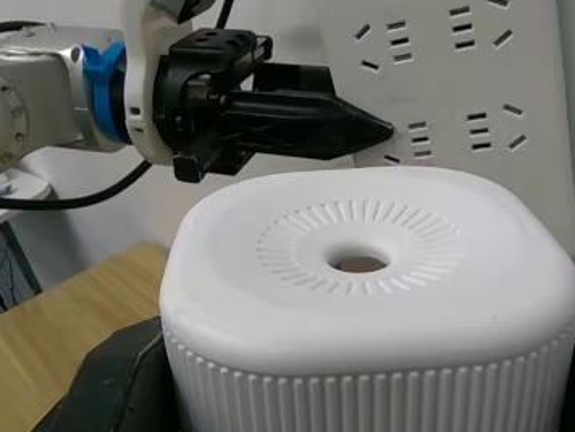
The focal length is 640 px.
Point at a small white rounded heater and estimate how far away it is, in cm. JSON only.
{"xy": [369, 326], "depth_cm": 6.9}
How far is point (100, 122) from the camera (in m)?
0.30
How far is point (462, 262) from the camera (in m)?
0.08
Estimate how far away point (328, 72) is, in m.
0.28
